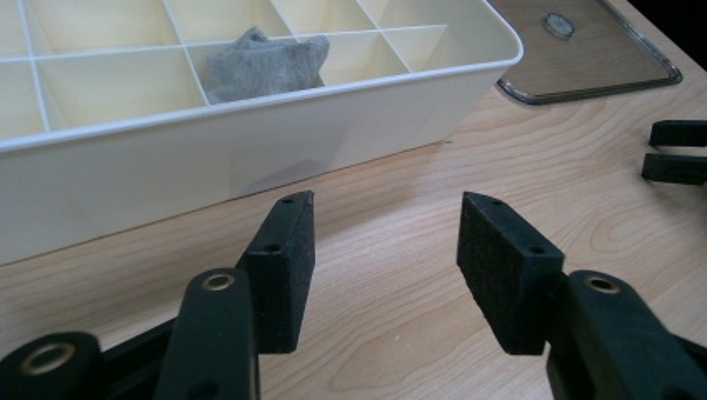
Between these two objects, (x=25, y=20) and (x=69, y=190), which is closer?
(x=69, y=190)

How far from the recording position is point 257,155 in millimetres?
159

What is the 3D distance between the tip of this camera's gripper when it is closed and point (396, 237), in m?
0.097

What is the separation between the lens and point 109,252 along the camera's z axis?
16.1 centimetres

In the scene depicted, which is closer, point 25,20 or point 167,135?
point 167,135

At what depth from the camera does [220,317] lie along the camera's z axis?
58mm

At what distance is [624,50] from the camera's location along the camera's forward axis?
435mm

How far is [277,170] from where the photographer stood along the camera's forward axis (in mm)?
180

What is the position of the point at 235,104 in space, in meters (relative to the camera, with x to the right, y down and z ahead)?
(-0.040, -0.033, 0.124)

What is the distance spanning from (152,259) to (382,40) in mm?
175

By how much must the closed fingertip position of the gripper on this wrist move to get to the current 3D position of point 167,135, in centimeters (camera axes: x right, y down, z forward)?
(-7.2, -2.9, 0.7)

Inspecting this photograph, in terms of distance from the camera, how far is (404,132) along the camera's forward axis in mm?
209

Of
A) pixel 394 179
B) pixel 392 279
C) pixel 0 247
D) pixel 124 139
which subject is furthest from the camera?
pixel 394 179

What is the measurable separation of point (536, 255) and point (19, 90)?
19.9 centimetres

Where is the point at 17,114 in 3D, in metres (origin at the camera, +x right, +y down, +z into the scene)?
(-0.147, -0.038, 0.157)

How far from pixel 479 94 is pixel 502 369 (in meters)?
0.151

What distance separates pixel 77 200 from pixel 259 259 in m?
0.100

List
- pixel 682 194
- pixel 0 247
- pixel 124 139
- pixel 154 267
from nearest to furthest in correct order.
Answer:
pixel 124 139, pixel 0 247, pixel 154 267, pixel 682 194

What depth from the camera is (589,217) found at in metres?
0.265

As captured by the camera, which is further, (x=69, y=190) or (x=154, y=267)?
(x=154, y=267)

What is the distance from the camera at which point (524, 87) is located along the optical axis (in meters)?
0.327

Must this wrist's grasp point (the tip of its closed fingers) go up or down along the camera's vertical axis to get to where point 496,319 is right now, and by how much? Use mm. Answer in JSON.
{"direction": "down", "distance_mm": 20}

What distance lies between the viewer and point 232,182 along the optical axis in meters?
0.170

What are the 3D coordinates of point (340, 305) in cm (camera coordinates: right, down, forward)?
(-0.6, 5.2, 17.9)

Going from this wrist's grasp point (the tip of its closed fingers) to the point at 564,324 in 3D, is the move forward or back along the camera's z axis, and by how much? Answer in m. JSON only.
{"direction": "back", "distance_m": 0.045}

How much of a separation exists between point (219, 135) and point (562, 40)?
418 millimetres

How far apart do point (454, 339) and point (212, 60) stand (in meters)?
0.184
